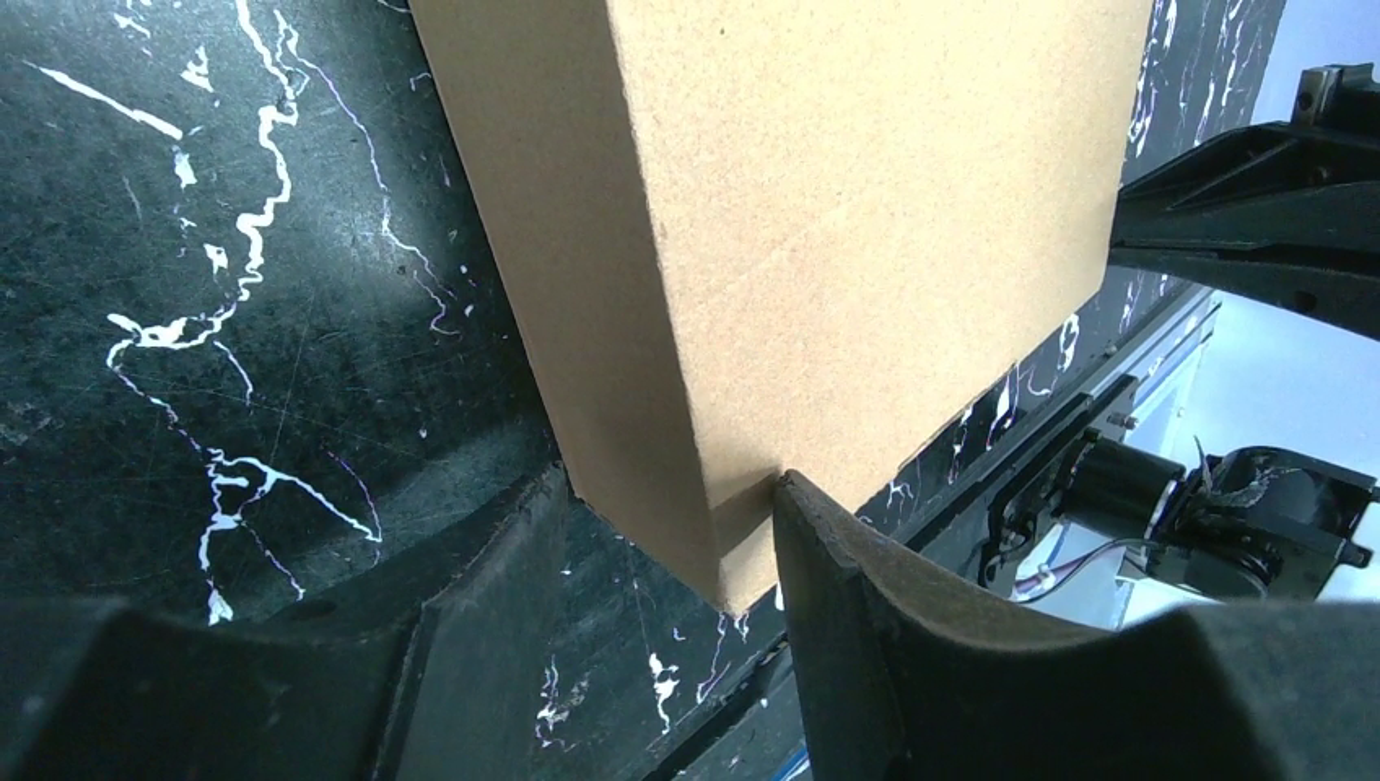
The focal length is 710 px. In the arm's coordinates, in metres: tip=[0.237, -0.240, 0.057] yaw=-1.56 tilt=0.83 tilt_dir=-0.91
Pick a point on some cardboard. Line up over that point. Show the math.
Cardboard: pixel (793, 186)
Where the gripper would land: (666, 480)
Offset right in the picture ~ 0.015 m
Offset up in the picture ~ 0.061 m
Picture right, in the arm's axes = (cos(yaw), sin(yaw)) = (cos(-1.56), sin(-1.56)) = (0.011, -1.000)
Picture up, in the arm's axes = (-sin(yaw), cos(yaw)) = (1.000, 0.011)
Move = offset right * picture right + offset up * picture up = 0.015 * (0.011, -1.000) + 0.061 * (1.000, 0.011) = (0.061, -0.014) m
New position = tip + move = (0.237, -0.240) + (0.061, -0.014) = (0.298, -0.254) m
Distance to move = sqrt(0.061**2 + (-0.014)**2) = 0.063 m
Lined up to begin with (within 0.02 m)? 0.063 >= 0.02, so no
